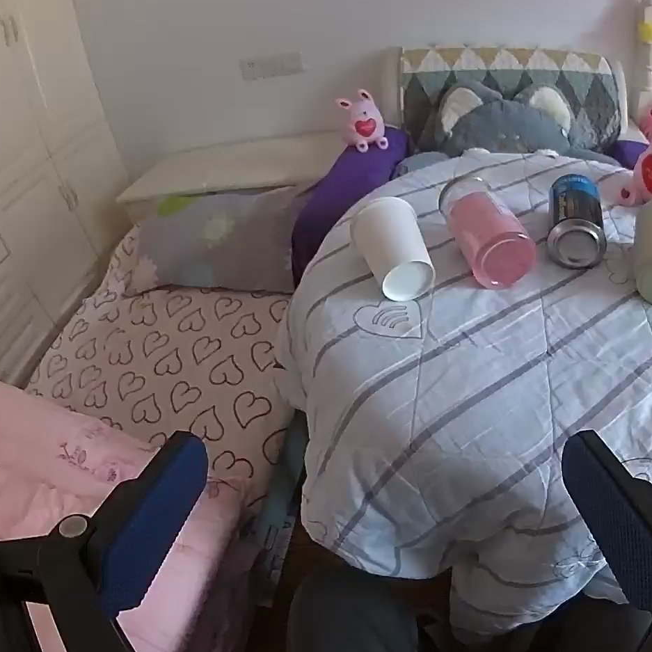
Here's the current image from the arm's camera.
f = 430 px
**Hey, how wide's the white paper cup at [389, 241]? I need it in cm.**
5.9 centimeters.

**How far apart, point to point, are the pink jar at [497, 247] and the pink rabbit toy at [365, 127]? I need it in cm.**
80.8 centimeters.

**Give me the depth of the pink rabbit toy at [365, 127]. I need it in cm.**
105.5 centimeters.

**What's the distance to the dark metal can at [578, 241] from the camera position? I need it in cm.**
40.3 centimeters.

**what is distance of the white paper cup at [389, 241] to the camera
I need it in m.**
0.402 meters.

